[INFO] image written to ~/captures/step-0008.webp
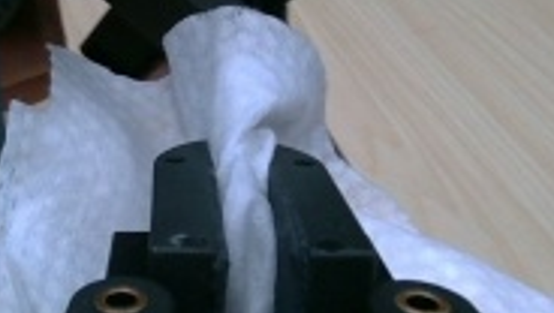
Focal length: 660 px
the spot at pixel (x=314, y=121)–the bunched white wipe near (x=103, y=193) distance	52 mm
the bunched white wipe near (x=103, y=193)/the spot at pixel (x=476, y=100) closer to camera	the bunched white wipe near (x=103, y=193)
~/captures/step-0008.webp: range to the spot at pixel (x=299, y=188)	90 mm
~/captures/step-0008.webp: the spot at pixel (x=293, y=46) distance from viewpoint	134 mm
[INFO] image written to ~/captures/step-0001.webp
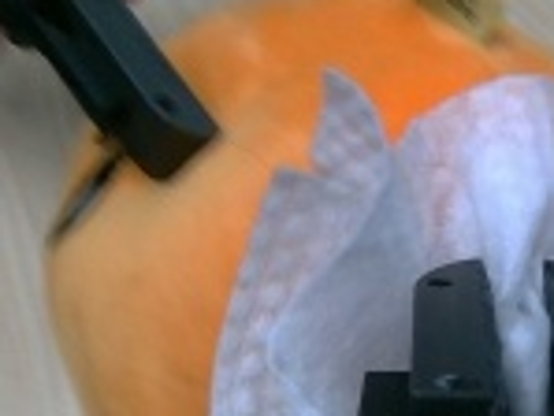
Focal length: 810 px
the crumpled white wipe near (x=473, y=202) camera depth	120 mm
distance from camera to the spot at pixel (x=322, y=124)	140 mm
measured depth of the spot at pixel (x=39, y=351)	237 mm
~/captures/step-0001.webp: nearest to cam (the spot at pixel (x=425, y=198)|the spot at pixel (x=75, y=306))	the spot at pixel (x=425, y=198)
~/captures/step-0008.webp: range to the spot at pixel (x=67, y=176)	98 mm
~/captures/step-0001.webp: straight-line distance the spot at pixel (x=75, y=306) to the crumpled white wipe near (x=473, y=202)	82 mm
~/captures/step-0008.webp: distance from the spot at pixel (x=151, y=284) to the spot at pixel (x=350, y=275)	22 mm
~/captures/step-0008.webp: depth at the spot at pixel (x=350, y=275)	75 mm
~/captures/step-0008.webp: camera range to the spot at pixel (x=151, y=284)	69 mm
